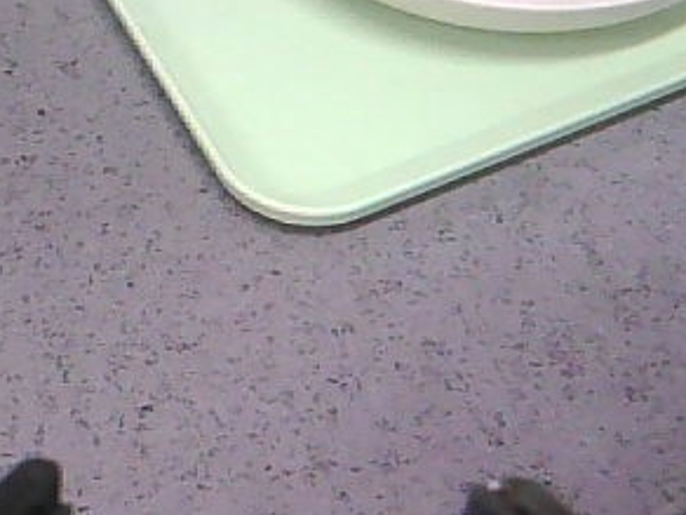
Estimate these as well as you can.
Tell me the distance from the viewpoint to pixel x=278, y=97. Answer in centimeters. 40.2 cm.
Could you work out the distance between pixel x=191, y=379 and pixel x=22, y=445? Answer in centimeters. 5.1 cm.
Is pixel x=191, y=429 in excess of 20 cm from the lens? Yes.
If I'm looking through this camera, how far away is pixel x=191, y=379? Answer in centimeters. 33.7 cm.
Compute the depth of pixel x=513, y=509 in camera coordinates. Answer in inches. 4.2 in.
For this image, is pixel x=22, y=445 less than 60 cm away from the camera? Yes.
